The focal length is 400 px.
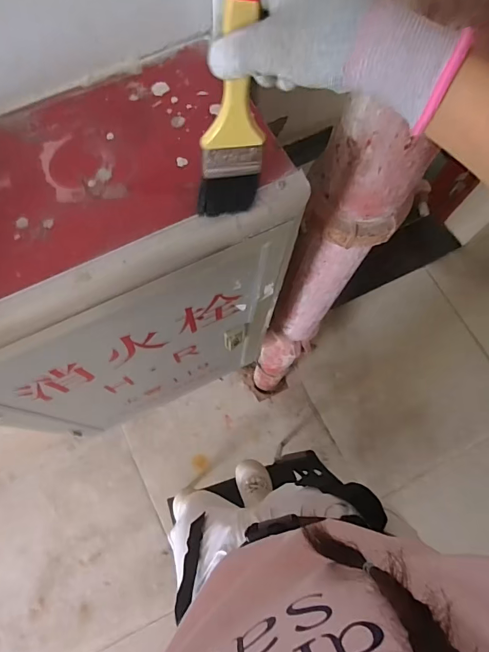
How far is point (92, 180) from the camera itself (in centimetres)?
36.0

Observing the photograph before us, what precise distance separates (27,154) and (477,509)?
185.5cm

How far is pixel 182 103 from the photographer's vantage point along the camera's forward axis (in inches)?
15.25

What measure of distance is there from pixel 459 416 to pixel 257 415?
0.847m

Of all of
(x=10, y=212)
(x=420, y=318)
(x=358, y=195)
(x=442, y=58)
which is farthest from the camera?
(x=420, y=318)

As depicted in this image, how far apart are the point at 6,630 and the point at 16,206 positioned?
5.526ft

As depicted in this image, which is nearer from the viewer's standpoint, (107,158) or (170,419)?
(107,158)

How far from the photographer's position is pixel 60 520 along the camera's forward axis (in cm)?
147.0

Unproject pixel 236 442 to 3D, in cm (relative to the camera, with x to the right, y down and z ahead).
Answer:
(-3.8, 48.0, 162.3)

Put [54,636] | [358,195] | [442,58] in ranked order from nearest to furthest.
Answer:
[442,58]
[358,195]
[54,636]

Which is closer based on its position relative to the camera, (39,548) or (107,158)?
(107,158)

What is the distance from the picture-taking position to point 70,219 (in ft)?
1.142

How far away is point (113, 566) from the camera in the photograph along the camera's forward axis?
4.650 ft

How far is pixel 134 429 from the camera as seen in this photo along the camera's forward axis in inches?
61.45

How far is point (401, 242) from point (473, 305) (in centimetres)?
43.1

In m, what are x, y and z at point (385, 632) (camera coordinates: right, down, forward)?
(0.063, 0.138, 0.180)

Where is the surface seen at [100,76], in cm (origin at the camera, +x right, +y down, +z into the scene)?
(-14.5, -25.0, 40.2)

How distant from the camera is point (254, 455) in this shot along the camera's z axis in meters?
1.578

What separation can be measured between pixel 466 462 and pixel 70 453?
62.48 inches

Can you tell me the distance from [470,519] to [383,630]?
5.604 feet

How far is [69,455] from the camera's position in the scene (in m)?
1.535

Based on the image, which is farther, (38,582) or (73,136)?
(38,582)

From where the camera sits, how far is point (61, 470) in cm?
151.9
